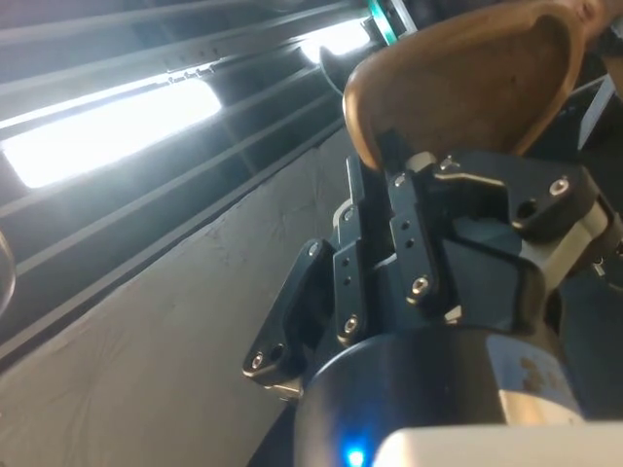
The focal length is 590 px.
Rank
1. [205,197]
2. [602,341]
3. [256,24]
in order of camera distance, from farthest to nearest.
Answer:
[256,24] > [205,197] > [602,341]

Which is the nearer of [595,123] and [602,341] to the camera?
[602,341]

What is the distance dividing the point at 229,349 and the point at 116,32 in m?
1.344

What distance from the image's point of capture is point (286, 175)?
109.87 inches

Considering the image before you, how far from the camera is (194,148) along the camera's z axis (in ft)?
8.223

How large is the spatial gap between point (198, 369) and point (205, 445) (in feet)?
0.835

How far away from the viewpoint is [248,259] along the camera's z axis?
2.438 metres

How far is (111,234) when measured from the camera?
2.080 meters

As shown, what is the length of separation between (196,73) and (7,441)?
1.612 meters

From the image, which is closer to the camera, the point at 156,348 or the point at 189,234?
the point at 156,348

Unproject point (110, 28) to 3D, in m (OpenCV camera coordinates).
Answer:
(-0.804, -0.855, 2.367)

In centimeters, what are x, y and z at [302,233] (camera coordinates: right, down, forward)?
(-5.2, -5.3, 275.7)

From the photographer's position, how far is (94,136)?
2.038 metres

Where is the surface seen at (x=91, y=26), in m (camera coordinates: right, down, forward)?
(-0.825, -0.812, 2.226)

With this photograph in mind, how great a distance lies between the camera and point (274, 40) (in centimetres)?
303.8

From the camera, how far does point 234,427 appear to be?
6.999ft

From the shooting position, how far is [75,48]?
7.295 feet

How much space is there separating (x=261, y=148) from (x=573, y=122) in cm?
198.1

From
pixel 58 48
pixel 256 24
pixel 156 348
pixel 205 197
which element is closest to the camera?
pixel 156 348

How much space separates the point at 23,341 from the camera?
1.706m

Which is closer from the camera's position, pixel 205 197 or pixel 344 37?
pixel 205 197

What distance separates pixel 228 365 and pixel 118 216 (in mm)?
669

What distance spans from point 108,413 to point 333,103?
2.149 meters
